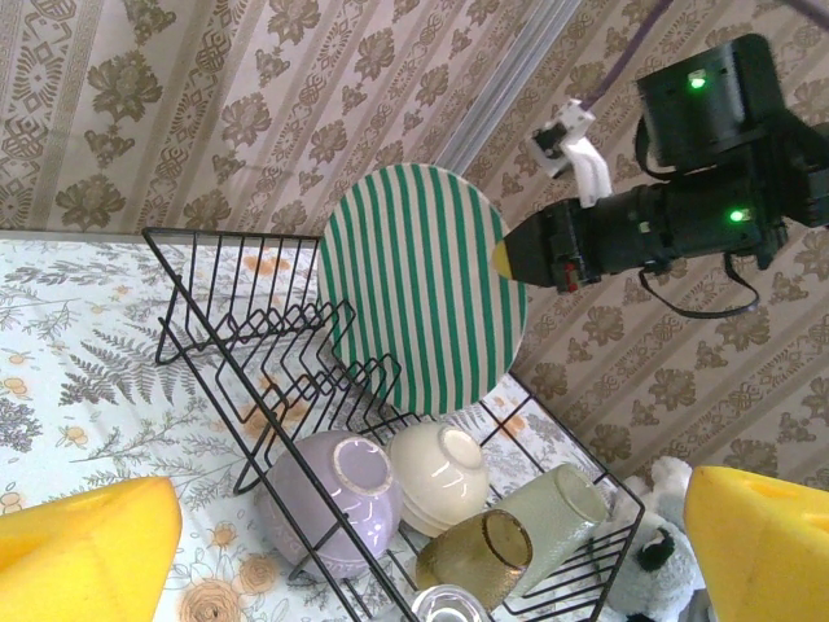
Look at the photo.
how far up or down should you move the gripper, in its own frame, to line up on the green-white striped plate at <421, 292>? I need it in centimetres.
Down: 12.9 cm.
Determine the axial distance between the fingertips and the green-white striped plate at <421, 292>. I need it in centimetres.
39.0 cm.
